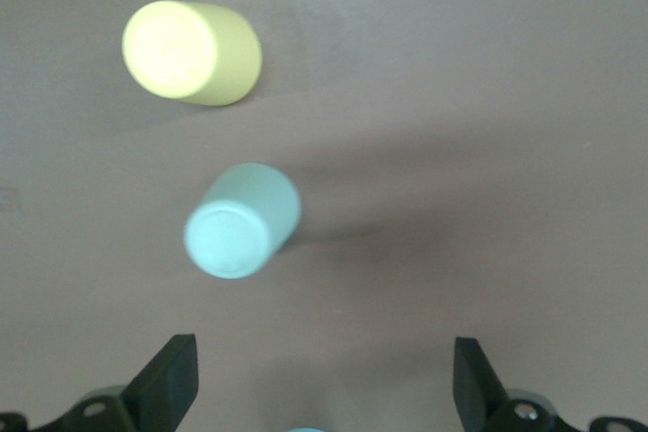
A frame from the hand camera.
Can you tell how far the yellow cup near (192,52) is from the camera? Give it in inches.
10.2 in
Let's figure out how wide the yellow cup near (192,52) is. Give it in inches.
2.4 in
